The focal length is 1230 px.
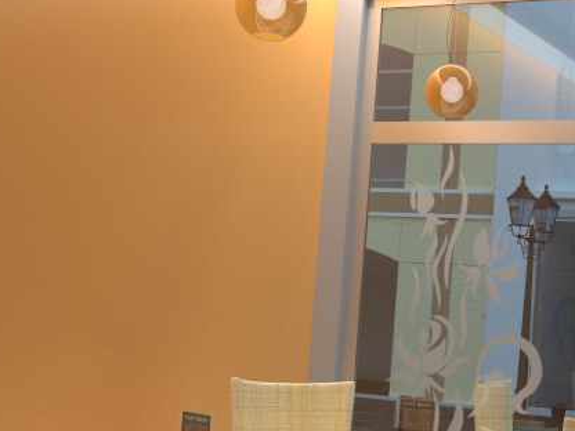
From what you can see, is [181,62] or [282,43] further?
[282,43]

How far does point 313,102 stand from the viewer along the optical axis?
7953mm

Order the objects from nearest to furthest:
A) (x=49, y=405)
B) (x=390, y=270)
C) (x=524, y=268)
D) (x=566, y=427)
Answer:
(x=566, y=427) < (x=49, y=405) < (x=524, y=268) < (x=390, y=270)

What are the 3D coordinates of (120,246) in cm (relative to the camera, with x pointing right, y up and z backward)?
(-84, -16, -643)

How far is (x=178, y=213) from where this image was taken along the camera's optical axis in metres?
6.82

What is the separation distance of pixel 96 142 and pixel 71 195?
313 mm

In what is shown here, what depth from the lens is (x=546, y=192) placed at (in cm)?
732

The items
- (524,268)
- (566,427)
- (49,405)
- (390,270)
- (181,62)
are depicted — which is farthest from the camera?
(390,270)

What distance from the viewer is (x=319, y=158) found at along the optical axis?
8.04m

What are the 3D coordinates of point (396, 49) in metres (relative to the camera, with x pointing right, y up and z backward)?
(0.71, 1.09, -7.99)

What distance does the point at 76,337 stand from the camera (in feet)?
20.2

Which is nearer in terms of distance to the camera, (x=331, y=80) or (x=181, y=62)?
(x=181, y=62)

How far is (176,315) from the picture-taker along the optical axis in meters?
6.82

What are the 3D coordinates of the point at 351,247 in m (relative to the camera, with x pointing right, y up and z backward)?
(0.42, -0.21, -7.99)

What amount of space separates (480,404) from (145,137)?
8.52 ft

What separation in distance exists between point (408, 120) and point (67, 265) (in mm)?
2693

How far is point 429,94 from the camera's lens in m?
6.63

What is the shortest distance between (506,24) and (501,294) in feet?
5.57

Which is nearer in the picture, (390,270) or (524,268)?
(524,268)

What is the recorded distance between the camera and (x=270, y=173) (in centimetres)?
756

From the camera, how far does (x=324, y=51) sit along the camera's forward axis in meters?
8.05

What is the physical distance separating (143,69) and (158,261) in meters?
1.02

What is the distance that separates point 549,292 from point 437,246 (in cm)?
81
